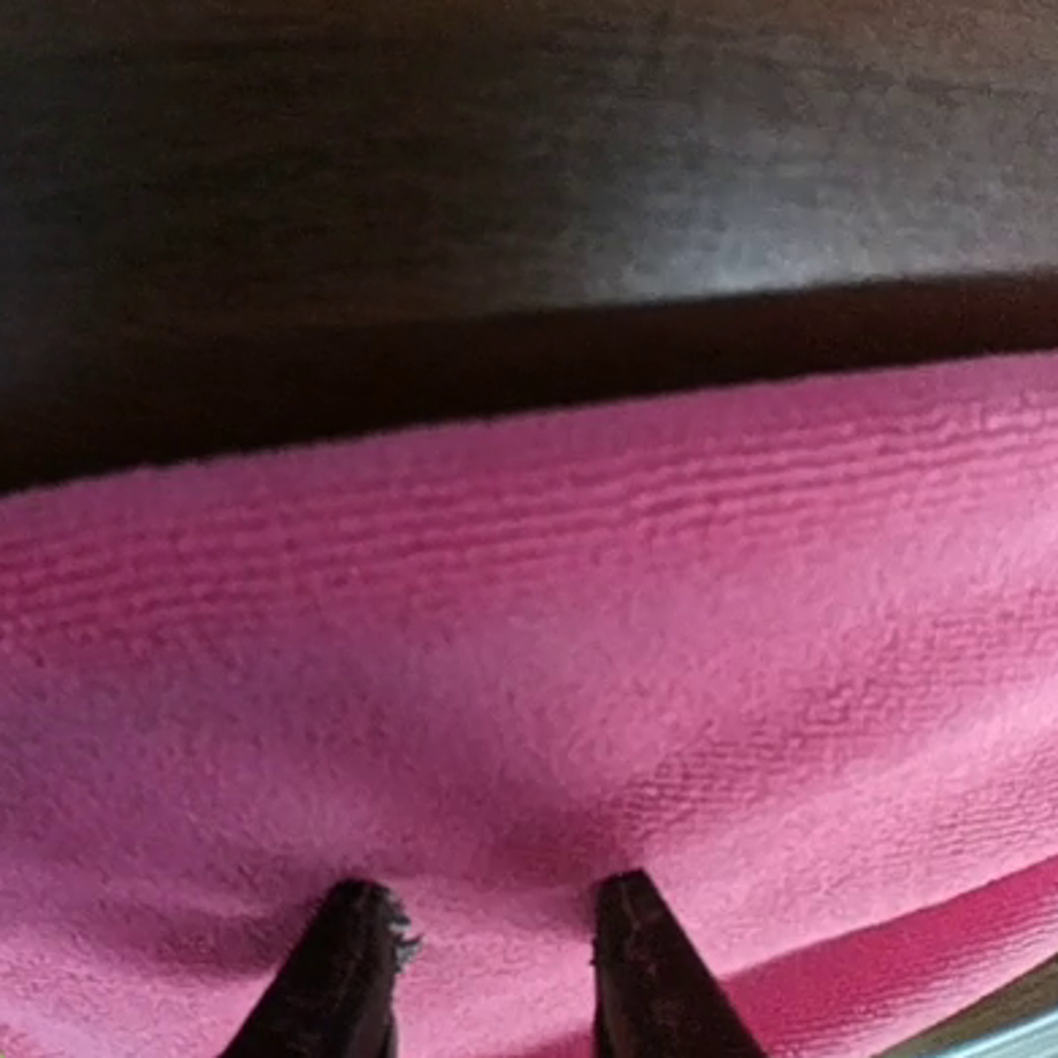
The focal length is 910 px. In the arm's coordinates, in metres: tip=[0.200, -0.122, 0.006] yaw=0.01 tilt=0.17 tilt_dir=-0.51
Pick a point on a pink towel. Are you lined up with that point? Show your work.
Pink towel: pixel (926, 667)
Where the gripper would land: (492, 910)
Error right in the picture ≈ 0.037 m
Error up in the picture ≈ 0.040 m
Picture right, in the arm's axes = (cos(yaw), sin(yaw)) = (cos(0.01), sin(0.01)) = (1.000, 0.010)
Picture up, in the arm's axes = (-sin(yaw), cos(yaw)) = (-0.010, 1.000)
Move = error right × picture right + error up × picture up = 0.037 × (1.000, 0.010) + 0.040 × (-0.010, 1.000) = (0.037, 0.040) m
Target = tip + move = (0.200, -0.122) + (0.037, 0.040) = (0.237, -0.082) m
Length of the move = √(0.037² + 0.040²) = 0.054 m
Lined up (within 0.02 m)? 0.054 ≥ 0.02, so no
